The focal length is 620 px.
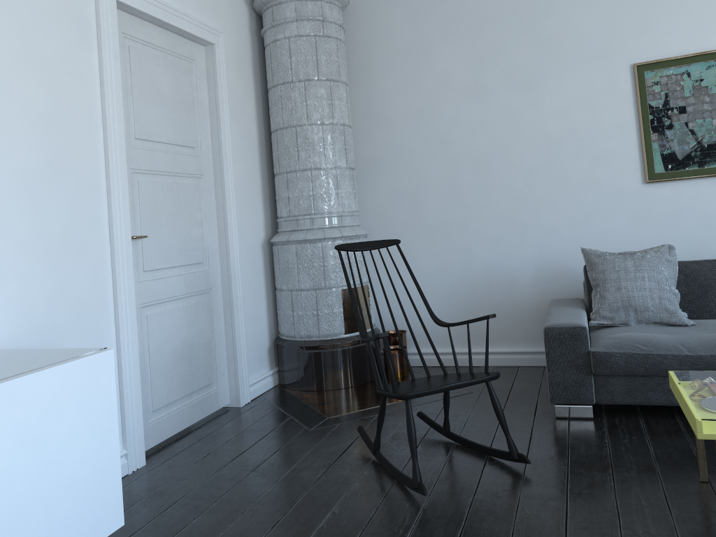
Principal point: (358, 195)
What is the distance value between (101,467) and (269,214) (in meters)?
2.64

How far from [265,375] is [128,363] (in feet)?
4.65

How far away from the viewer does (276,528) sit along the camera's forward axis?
2.29 meters

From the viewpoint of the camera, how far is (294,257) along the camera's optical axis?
425cm

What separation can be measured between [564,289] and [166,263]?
8.76 feet

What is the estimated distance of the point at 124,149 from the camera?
3.11 m

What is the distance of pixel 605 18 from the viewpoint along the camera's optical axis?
4245 mm

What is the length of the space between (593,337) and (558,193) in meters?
1.21

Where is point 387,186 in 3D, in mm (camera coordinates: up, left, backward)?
(67, -229, -4744)

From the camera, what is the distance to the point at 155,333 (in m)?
3.33

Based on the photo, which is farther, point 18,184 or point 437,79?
point 437,79

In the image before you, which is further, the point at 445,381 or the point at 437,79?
the point at 437,79

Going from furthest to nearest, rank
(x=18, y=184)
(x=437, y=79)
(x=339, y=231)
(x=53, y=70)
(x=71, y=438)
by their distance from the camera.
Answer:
(x=437, y=79) > (x=339, y=231) > (x=53, y=70) > (x=18, y=184) > (x=71, y=438)

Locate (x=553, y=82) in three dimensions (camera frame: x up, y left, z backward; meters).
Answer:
(0.79, -1.38, -4.35)

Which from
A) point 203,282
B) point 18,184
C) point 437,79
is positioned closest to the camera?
point 18,184

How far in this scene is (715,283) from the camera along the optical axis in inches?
143

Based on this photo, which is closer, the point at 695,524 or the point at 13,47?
the point at 695,524

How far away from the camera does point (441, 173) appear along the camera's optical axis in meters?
4.61

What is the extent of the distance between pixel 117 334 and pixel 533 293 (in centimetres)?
278

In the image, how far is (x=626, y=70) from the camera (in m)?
4.20

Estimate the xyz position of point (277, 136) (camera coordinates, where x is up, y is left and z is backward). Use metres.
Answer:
(0.42, 0.57, -4.41)

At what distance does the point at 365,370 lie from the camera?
425 cm

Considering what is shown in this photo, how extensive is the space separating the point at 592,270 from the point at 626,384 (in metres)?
0.81
